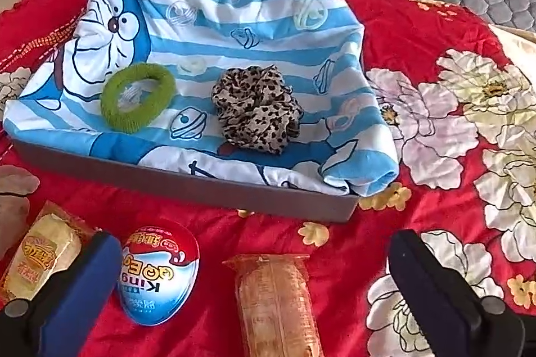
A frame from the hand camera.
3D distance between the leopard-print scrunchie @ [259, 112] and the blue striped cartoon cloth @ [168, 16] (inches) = 7.5
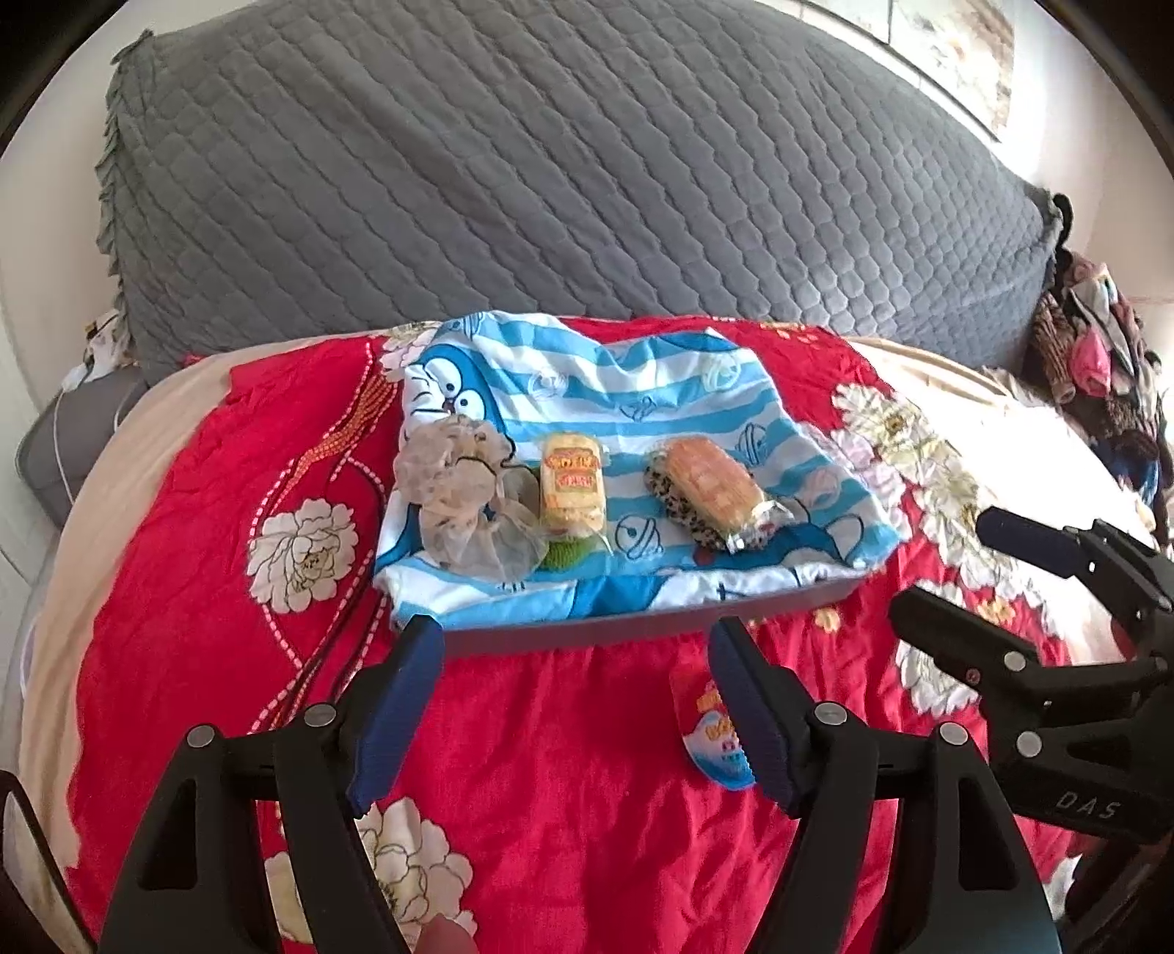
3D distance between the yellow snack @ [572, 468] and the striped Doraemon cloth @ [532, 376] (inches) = 4.3
